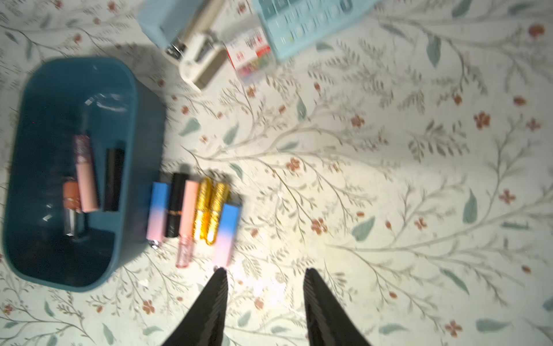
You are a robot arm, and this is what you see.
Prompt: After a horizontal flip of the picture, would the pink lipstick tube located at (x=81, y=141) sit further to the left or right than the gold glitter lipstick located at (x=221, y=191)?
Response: right

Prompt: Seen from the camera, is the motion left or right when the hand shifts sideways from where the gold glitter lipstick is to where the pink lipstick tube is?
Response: left

